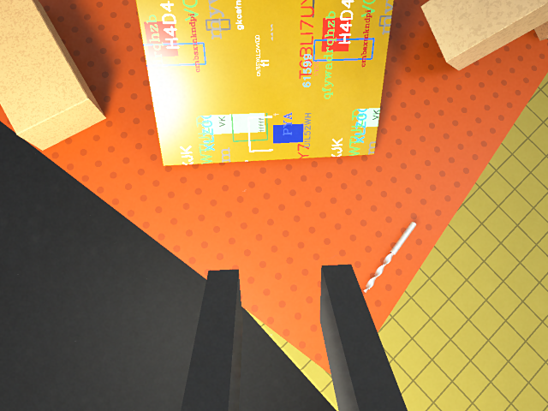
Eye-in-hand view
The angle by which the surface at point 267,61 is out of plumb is 50°.
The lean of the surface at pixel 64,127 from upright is 0°.
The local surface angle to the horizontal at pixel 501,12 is 45°.
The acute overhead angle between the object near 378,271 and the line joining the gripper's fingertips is 49°.
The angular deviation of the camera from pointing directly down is 11°.
